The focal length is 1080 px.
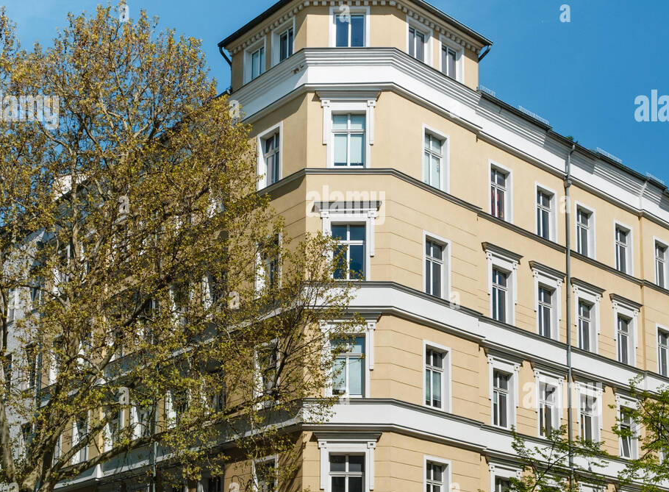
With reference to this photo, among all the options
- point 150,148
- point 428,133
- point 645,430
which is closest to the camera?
point 150,148

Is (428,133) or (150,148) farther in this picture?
(428,133)

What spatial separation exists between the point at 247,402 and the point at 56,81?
10824 mm

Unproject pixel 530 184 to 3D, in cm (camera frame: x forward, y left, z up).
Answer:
(4257, -772, 240)

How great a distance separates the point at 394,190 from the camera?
1406 inches

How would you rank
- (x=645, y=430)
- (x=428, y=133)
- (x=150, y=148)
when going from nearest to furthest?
(x=150, y=148) → (x=428, y=133) → (x=645, y=430)

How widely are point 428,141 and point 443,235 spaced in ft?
11.3

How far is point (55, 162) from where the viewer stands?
3105 centimetres

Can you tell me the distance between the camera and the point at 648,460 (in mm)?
37404

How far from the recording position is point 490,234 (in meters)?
39.8

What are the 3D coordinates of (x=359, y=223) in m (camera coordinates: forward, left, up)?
(35.52, -0.83, 0.72)

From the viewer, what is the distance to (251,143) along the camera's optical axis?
3804cm

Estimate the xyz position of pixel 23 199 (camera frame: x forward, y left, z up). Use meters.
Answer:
(30.13, 8.61, 1.29)

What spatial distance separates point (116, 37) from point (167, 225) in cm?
590

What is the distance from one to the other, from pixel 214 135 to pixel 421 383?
1029cm

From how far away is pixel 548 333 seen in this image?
41657 millimetres

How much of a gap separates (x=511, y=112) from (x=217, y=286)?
1573 centimetres

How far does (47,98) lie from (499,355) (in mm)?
17971

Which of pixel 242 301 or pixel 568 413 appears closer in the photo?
pixel 242 301

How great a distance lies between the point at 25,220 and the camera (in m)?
30.4

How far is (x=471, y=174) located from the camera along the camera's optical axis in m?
39.4

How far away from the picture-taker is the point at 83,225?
32.1 m

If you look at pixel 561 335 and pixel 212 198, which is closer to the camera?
pixel 212 198
